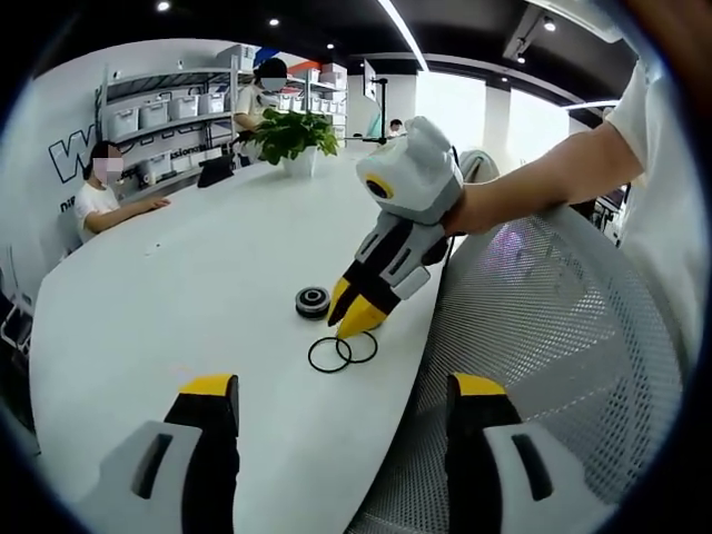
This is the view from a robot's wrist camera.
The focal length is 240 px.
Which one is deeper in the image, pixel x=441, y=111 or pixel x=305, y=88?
Pixel x=441, y=111.
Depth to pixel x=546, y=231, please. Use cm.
19 cm.
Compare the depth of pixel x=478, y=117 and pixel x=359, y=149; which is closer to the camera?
Pixel x=359, y=149.
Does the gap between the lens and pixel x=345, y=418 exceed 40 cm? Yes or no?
No.
